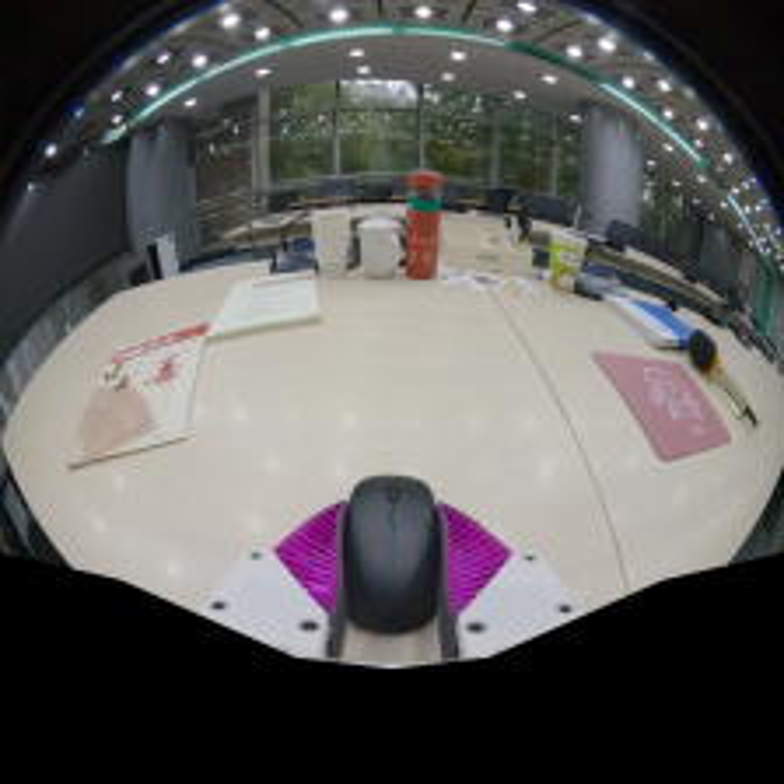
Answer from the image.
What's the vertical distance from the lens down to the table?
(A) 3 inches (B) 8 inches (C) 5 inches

(B)

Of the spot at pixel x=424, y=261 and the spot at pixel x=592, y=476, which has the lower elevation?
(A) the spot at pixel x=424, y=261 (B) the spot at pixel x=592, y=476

(B)

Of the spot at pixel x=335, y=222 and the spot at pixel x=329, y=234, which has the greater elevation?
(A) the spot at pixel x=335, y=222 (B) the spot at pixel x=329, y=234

(A)

